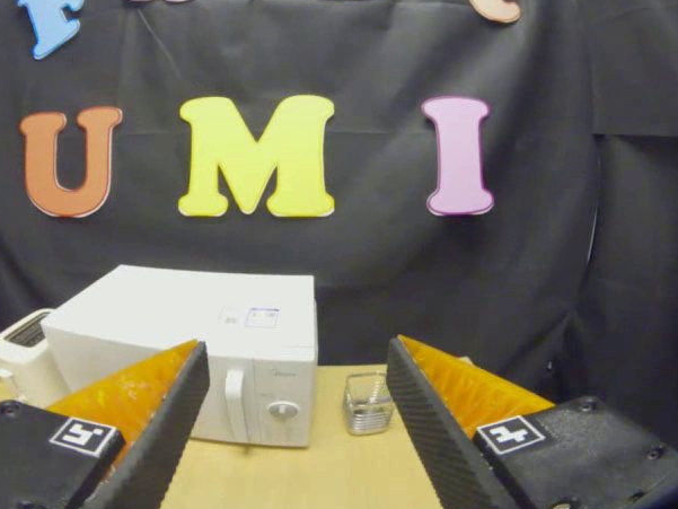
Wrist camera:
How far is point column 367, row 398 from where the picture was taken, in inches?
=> about 24.3 in
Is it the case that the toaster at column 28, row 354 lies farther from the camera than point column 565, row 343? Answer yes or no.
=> no
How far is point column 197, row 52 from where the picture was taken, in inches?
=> about 25.8 in
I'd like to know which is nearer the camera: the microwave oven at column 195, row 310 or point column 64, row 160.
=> the microwave oven at column 195, row 310
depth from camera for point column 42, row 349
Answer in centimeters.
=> about 41.4 cm
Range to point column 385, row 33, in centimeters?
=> about 68.9 cm
